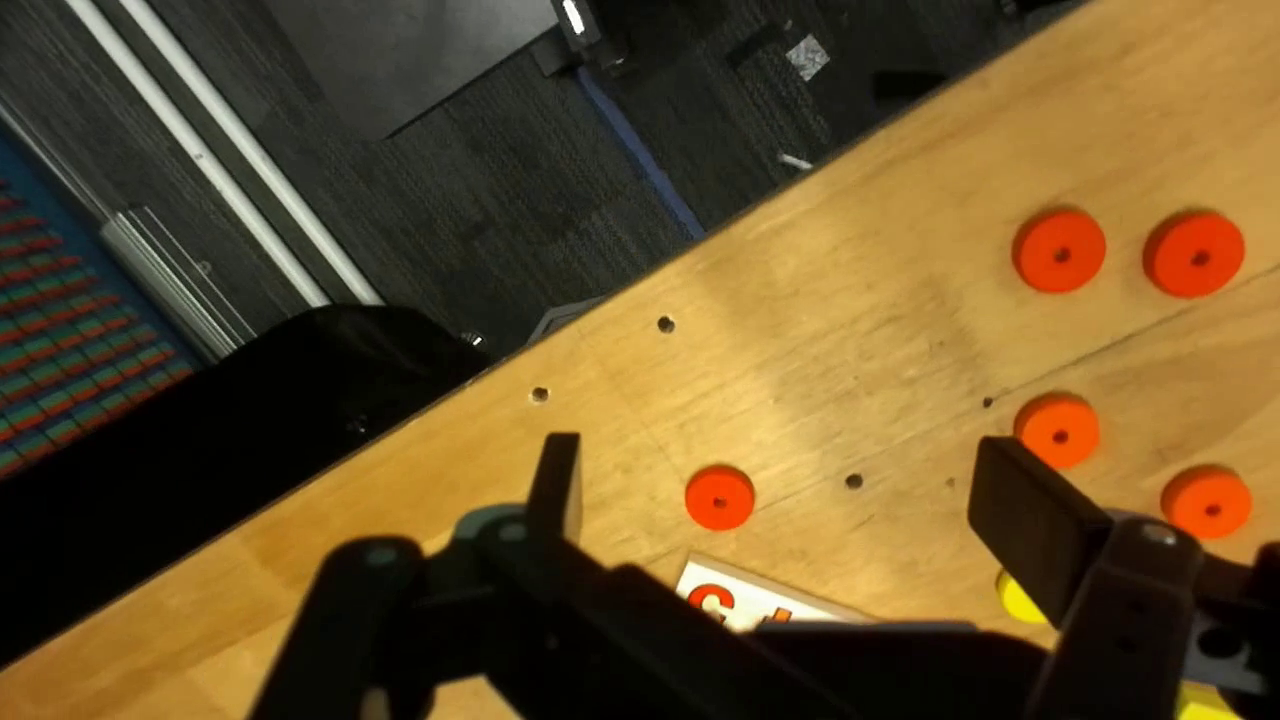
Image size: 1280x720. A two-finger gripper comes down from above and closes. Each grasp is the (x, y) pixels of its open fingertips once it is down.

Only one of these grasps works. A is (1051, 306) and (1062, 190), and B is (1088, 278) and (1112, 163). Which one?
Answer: A

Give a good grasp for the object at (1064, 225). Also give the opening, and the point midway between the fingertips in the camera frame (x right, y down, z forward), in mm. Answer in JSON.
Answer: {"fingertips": [[1014, 303], [1100, 191]], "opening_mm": 59, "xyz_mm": [188, -52, 335]}

